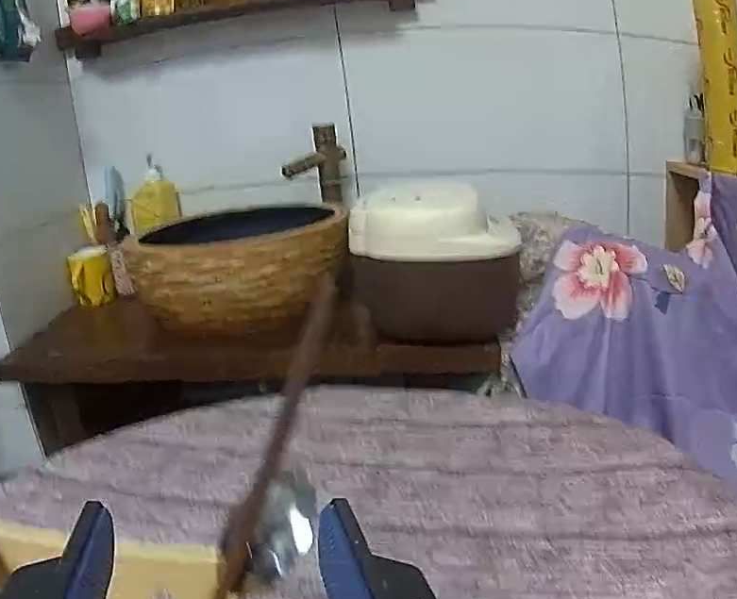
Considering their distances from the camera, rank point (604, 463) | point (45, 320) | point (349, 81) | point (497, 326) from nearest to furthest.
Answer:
point (604, 463)
point (497, 326)
point (45, 320)
point (349, 81)

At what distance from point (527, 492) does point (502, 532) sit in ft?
0.179

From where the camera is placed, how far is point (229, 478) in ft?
1.613

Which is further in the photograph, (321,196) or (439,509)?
(321,196)

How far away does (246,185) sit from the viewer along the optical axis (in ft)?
3.836

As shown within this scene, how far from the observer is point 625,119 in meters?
1.113

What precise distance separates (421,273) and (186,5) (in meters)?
0.717

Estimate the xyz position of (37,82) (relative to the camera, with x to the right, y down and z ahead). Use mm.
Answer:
(-624, -458, 963)

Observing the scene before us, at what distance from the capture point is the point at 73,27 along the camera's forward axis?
97.6 centimetres

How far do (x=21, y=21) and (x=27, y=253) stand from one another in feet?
1.452

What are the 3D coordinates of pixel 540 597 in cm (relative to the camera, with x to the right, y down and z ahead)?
(12.7, 19.2, 34.5)

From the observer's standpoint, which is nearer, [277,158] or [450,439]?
[450,439]

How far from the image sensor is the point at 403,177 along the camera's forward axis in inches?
45.93

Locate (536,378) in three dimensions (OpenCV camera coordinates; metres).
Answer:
(0.226, 0.098, 0.745)

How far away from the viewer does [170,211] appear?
3.748ft

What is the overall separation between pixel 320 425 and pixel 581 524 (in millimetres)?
278

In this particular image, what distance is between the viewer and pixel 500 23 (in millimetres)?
1066

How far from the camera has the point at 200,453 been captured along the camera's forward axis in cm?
53.4

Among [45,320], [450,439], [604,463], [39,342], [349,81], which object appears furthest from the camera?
[349,81]

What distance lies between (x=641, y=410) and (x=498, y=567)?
431mm

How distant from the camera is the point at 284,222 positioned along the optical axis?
1057 mm

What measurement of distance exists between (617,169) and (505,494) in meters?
0.924
